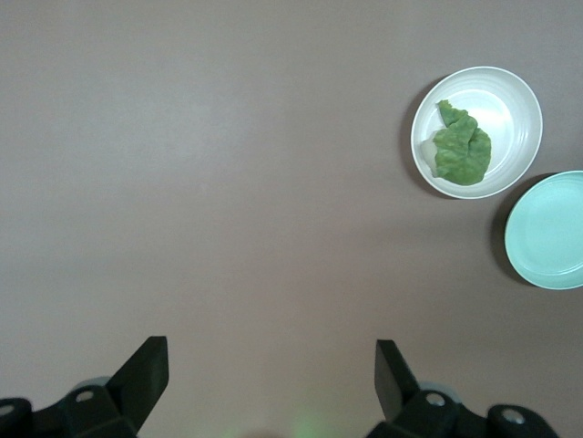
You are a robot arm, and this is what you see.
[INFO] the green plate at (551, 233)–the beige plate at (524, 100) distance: 225 mm
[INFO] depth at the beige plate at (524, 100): 537 mm
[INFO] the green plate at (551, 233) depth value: 587 mm
